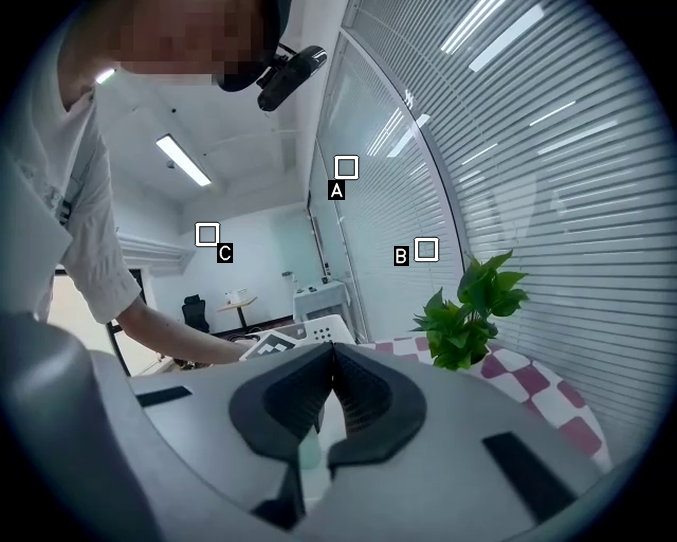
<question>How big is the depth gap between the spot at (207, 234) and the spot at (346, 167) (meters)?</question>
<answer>roughly 1.91 meters</answer>
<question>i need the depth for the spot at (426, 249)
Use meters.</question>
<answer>roughly 0.59 meters</answer>
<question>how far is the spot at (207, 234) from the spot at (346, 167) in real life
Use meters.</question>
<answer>roughly 3.55 meters</answer>
